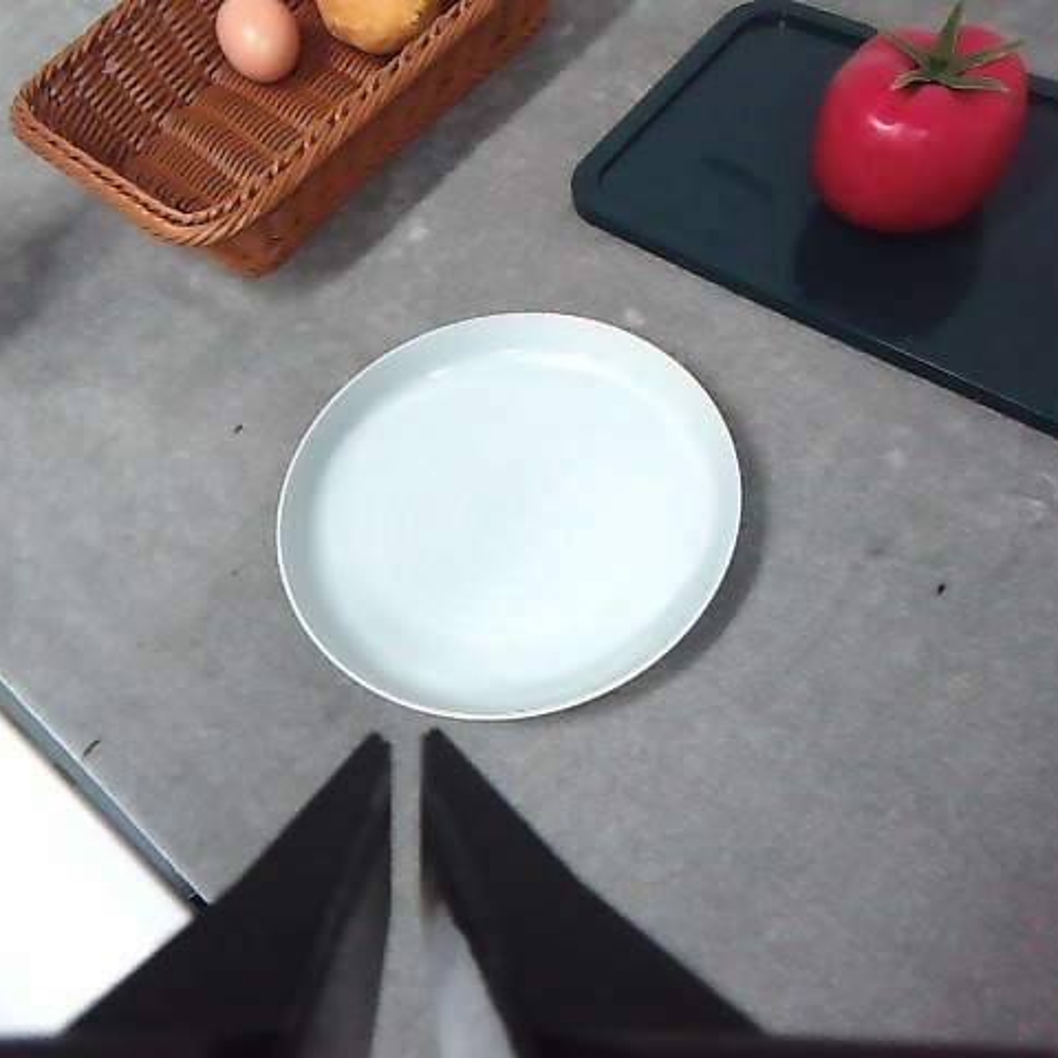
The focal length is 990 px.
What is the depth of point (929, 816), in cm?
32.1
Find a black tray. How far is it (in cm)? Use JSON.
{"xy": [979, 307], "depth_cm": 39.6}
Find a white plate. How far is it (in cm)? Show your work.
Position in the image: (508, 519)
Opposite edges: (278, 515), (739, 515)
Apparent size = 739 - 278 = 461 px
True size ≈ 18.4 cm
Distance = focal length × true size / apparent size = 990 × 18.4 / 461 = 39.5 cm
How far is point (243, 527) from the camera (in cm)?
44.3
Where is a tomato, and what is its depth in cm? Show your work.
Position in the image: (920, 122)
Opposite edges: (844, 65), (994, 177)
Apparent size = √((994 - 844)² + (177 - 65)²) = 187 px
True size ≈ 7.2 cm
Distance = focal length × true size / apparent size = 990 × 7.2 / 187 = 38.1 cm
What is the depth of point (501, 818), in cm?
9.8
